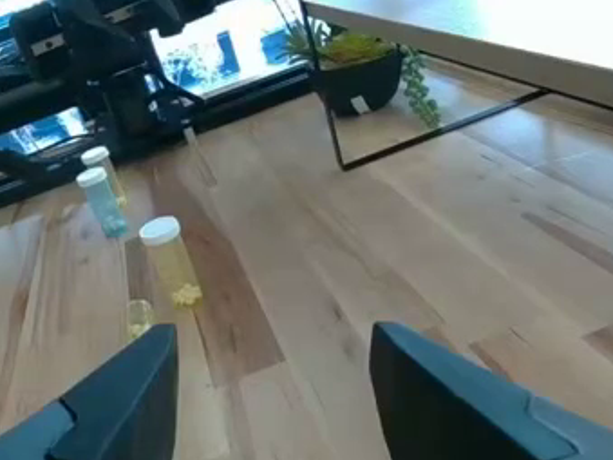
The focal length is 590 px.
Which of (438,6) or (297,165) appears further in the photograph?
(297,165)

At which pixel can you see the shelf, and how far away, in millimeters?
(579, 9), 256 millimeters

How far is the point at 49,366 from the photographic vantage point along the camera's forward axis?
1.236 ft

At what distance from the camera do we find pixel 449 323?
13.11 inches

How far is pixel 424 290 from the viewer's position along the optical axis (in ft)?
1.189

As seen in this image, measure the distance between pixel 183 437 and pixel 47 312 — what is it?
0.204 meters

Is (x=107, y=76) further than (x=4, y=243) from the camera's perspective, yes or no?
Yes

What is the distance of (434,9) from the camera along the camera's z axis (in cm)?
32.4

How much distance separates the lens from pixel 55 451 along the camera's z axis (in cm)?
5.7

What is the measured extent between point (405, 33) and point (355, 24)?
2.82 inches

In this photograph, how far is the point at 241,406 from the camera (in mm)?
309

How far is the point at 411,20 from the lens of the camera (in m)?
0.313

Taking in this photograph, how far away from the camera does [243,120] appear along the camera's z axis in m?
0.729

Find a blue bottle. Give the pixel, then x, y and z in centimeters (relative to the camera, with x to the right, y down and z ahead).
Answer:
(102, 196), at (-18.8, -3.1, 52.0)

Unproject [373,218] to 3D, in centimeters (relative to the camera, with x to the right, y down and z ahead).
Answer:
(4.8, -0.8, 44.7)

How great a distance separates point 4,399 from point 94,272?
0.144 m

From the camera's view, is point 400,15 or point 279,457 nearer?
point 279,457

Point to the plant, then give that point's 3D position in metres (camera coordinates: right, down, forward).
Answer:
[358, 66], at (0.052, -0.168, 0.622)

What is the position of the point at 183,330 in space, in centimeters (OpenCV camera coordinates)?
(-8.2, 6.6, 37.9)

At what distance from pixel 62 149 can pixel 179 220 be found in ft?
0.997
